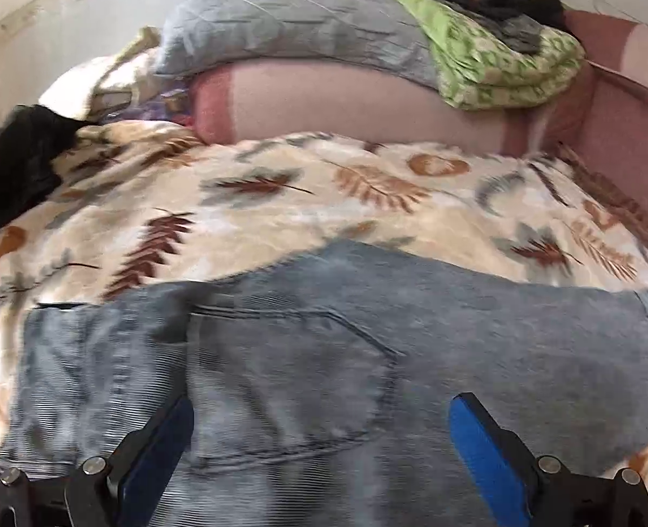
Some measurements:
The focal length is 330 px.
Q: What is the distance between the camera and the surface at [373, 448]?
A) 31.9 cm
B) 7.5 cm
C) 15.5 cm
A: C)
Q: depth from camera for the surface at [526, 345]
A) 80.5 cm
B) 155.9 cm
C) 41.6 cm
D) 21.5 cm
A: D)
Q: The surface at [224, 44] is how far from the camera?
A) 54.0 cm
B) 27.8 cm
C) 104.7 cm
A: A)
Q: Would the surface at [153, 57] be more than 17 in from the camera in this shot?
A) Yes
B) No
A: A)
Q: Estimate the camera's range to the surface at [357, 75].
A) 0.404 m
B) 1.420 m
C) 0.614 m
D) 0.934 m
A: C)
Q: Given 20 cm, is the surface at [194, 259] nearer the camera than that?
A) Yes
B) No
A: B)
